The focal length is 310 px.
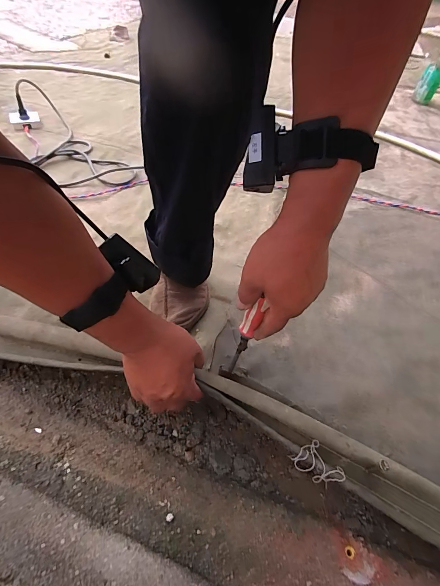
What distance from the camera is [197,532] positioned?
32.5 centimetres

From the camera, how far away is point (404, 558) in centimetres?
32.9

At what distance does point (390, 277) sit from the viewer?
65.1cm

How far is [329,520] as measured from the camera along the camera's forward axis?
0.350 meters

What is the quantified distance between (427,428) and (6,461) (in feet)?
1.809

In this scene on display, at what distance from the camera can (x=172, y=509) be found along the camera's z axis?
1.109ft

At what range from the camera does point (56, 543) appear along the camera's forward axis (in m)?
0.290

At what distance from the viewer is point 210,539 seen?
0.321 m

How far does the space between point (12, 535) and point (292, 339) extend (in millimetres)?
430

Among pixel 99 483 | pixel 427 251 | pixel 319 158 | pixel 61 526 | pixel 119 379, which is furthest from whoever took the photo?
pixel 427 251

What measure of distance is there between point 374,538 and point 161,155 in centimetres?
50.4

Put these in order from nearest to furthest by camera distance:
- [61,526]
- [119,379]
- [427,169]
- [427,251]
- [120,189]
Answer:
[61,526], [119,379], [427,251], [120,189], [427,169]

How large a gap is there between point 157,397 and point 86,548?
0.147m

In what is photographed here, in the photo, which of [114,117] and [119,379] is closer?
[119,379]

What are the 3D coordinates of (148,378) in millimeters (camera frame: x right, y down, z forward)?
(-79, 95, 339)

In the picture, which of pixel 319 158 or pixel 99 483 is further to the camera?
pixel 99 483

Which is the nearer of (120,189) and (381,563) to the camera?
(381,563)

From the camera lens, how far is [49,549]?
28.6cm

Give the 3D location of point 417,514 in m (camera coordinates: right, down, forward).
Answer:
(0.208, 0.234, 0.322)

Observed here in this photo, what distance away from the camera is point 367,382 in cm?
48.1

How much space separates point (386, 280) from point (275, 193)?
0.396 m

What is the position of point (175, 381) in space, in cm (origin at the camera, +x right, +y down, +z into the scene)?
(-4.9, 9.8, 33.8)

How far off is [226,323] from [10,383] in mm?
334
